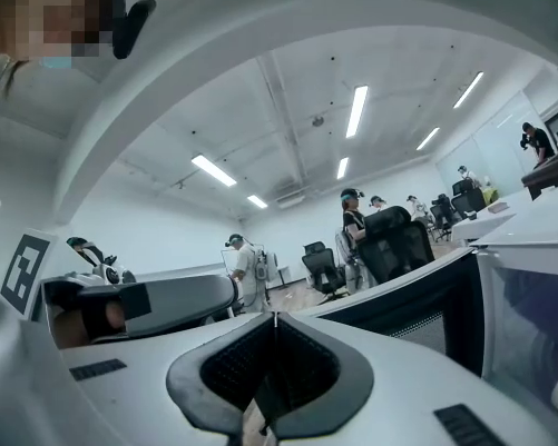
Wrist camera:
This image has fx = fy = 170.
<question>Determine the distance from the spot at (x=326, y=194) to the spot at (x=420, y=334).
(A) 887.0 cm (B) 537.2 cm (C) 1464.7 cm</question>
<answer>B</answer>
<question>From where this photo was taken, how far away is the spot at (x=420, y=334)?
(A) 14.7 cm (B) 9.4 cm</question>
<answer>A</answer>
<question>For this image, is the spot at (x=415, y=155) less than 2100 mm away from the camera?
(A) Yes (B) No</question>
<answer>B</answer>
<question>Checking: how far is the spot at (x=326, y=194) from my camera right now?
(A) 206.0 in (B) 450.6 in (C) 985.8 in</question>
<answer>A</answer>
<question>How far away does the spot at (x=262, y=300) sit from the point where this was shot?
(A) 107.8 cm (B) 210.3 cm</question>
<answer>B</answer>
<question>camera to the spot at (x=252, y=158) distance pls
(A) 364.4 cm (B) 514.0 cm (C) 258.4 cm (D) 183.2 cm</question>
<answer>A</answer>
